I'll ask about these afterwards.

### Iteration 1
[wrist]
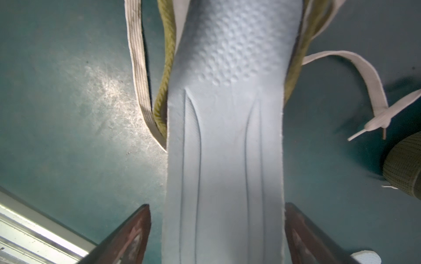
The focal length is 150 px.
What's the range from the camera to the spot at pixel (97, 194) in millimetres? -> Around 169mm.
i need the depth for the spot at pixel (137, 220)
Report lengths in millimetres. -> Around 86mm.
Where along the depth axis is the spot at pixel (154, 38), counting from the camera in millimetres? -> Around 132mm.
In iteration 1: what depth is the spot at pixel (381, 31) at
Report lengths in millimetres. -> Around 149mm.
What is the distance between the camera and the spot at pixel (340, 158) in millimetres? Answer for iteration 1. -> Around 188mm.

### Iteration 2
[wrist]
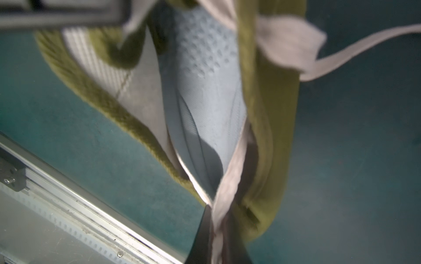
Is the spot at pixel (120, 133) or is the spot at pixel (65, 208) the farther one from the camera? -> The spot at pixel (65, 208).
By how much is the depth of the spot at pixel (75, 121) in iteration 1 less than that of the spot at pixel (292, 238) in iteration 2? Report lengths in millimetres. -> 34mm.
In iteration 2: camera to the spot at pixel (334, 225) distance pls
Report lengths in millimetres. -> Around 159mm.
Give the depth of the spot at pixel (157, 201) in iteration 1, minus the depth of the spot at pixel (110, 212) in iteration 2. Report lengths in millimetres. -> -65mm.
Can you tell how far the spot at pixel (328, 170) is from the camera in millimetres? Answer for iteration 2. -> Around 139mm.
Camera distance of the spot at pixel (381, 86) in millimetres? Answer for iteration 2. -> Around 108mm.
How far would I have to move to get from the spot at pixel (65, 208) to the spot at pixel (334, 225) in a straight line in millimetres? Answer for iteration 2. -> Around 414mm.
